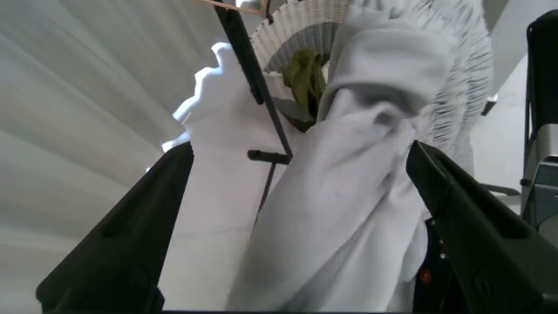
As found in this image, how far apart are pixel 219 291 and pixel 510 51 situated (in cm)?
128.5

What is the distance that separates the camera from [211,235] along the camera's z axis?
1.17 metres

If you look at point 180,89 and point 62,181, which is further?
point 180,89

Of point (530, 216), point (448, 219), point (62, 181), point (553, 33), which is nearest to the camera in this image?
point (448, 219)

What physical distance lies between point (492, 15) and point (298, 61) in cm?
61.1

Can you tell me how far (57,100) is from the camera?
0.88 m

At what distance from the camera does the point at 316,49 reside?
120.2 centimetres

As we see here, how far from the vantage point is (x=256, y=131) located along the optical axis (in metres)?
1.34

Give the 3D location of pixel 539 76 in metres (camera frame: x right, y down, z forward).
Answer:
(0.380, -0.118, 0.406)

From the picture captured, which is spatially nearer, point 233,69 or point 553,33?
point 553,33

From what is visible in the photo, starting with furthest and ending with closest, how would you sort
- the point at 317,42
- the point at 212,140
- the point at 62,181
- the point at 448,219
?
1. the point at 212,140
2. the point at 317,42
3. the point at 62,181
4. the point at 448,219

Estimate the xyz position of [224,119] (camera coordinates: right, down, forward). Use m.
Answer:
(-0.262, -0.194, 1.423)

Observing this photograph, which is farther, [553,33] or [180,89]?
[180,89]

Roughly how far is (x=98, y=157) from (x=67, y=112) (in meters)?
0.20

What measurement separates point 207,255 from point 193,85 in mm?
880

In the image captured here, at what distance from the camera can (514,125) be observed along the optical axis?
3.586 ft

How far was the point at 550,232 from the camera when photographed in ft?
1.10

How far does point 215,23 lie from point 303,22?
2.118ft

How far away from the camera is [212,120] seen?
4.712ft

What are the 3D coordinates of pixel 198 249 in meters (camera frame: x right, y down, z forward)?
(-0.322, 0.375, 1.158)

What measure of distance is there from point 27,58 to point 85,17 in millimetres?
227

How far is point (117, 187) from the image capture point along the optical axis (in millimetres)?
1172

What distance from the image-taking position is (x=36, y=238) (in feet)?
2.94
